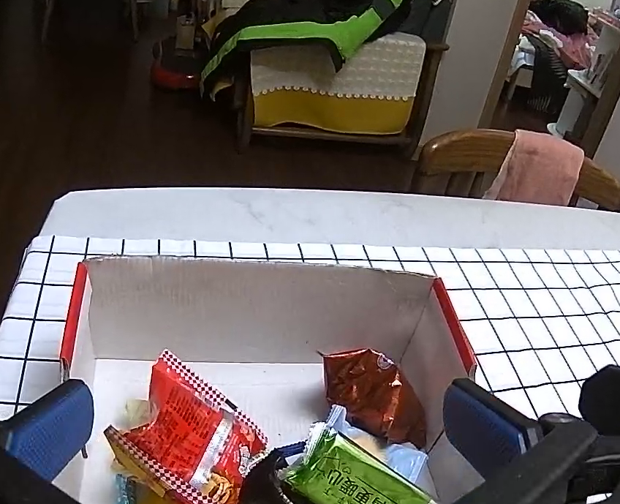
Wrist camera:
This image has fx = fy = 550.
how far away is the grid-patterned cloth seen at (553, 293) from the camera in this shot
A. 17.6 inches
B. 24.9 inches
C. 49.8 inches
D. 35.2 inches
B
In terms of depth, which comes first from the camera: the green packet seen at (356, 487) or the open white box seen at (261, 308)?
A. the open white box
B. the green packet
B
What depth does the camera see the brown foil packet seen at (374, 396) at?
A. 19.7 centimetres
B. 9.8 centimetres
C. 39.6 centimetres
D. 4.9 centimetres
C
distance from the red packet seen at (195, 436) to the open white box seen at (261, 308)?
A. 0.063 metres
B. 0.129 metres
B
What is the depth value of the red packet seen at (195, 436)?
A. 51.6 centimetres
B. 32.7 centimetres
B
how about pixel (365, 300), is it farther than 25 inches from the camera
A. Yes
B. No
B
